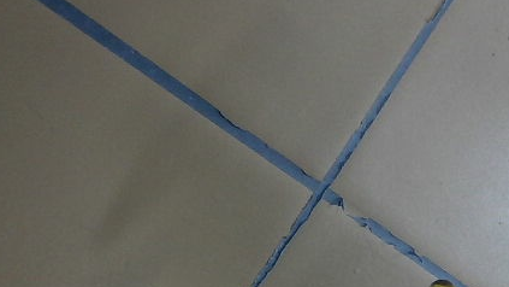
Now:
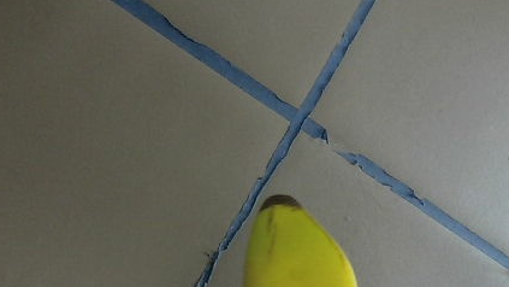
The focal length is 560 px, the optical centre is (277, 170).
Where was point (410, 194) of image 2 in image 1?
[411, 252]
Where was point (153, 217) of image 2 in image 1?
[196, 268]
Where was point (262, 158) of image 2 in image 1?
[288, 221]
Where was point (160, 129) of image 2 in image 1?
[208, 198]
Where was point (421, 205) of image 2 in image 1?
[420, 261]
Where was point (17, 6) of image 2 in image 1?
[106, 104]
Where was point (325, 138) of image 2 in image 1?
[341, 205]
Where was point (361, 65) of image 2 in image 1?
[375, 146]
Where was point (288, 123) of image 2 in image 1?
[311, 193]
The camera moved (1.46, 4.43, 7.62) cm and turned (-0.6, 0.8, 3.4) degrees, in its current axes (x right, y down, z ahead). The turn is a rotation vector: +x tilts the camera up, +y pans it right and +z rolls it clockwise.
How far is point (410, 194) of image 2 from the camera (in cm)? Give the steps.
Same point in image 1: (411, 252)
Lens distortion: small
Corrected for the turn = (411, 252) rotated by (0.6, -0.8, -3.4) degrees = (407, 238)
Parallax in y = 238 − 194 = 44 px
Pixels from centre = 238 − 170 = 68 px
Depth = (focal length × move down − pixels from centre × move ahead) / parallax = (560 × 4.43 − 68 × 7.62) / 44 = (2480.8 − 518.16) / 44 = 1962.64 / 44 = 44.6 cm
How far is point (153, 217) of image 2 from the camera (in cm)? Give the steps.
Same point in image 1: (196, 268)
Lens distortion: small
Corrected for the turn = (196, 268) rotated by (0.6, -0.8, -3.4) degrees = (194, 267)
Parallax in y = 267 − 217 = 50 px
Pixels from centre = 267 − 170 = 97 px
Depth = (focal length × move down − pixels from centre × move ahead) / parallax = (560 × 4.43 − 97 × 7.62) / 50 = (2480.8 − 739.14) / 50 = 1741.66 / 50 = 34.8 cm
